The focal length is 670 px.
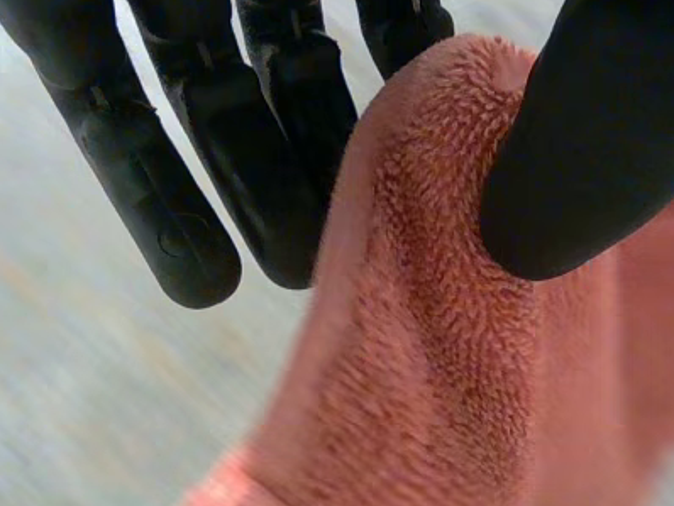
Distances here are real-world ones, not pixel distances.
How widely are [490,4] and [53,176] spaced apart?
454mm

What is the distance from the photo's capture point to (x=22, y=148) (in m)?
0.65

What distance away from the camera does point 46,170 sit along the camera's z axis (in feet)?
2.11

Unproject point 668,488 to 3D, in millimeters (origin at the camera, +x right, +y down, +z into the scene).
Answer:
(287, 204, 547)

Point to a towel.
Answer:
[424,440]

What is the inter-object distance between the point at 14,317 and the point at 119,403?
12.6 centimetres

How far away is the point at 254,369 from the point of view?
0.59 metres

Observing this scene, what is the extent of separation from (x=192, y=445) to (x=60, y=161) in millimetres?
295

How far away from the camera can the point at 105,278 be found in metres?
0.62

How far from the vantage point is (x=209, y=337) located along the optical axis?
59.8cm

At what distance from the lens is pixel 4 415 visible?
59.0 cm

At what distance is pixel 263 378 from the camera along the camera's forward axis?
58.7 centimetres

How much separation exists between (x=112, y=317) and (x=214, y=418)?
13.1 cm

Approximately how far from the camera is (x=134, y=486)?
0.57 m

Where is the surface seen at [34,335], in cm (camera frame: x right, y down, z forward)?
(-27.1, 7.5, 60.6)
